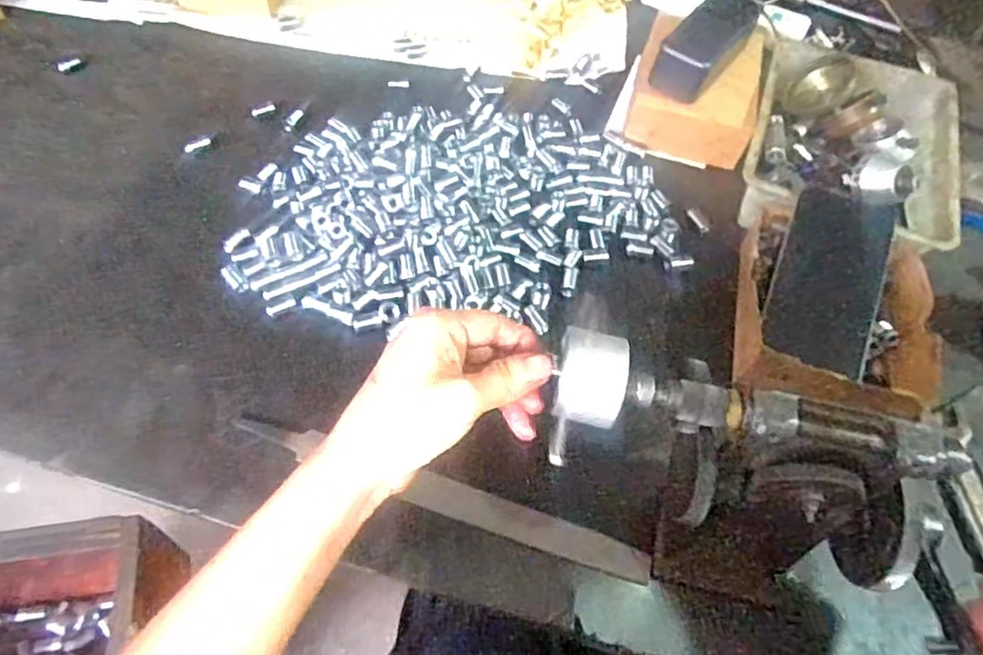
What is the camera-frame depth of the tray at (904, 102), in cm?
64.2
